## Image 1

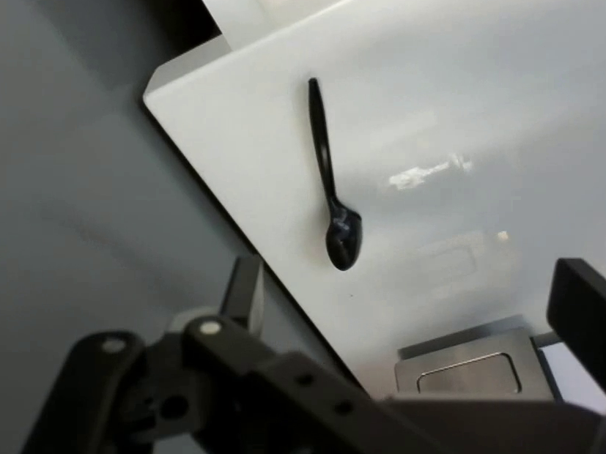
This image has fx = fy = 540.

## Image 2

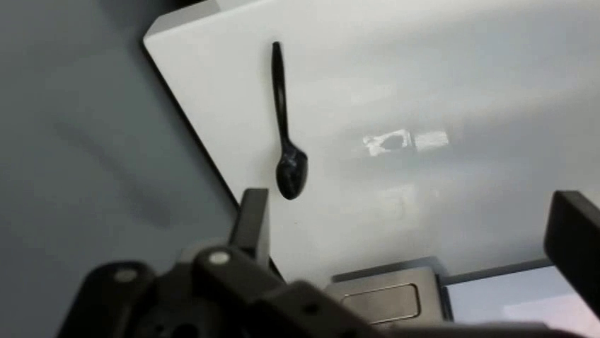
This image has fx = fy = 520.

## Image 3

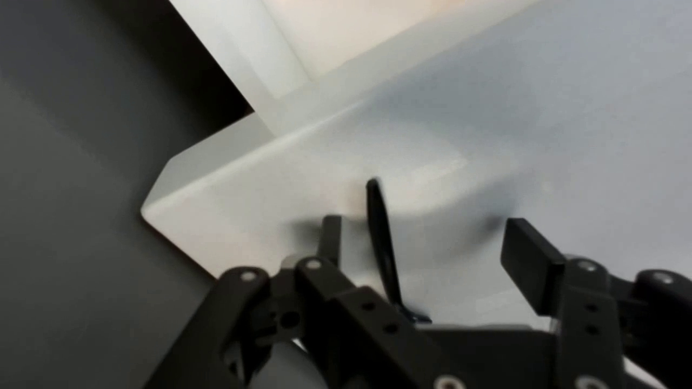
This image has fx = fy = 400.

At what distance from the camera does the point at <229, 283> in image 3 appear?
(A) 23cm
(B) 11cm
(B) 11cm
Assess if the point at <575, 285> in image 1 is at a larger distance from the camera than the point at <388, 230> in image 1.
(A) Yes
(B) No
(B) No
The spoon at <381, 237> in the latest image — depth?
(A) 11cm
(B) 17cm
(B) 17cm
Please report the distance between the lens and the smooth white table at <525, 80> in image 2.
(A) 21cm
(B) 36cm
(B) 36cm
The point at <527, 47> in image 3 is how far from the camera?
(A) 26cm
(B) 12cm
(B) 12cm
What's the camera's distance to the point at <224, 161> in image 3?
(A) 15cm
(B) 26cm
(A) 15cm
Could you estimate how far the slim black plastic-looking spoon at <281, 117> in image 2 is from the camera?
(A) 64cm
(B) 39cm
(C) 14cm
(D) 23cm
(B) 39cm
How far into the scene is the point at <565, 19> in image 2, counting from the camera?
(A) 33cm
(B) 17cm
(A) 33cm
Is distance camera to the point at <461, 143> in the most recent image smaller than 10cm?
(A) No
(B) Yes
(A) No
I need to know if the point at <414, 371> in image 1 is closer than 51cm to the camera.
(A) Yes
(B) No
(A) Yes
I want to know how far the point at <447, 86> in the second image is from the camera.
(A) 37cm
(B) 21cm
(A) 37cm
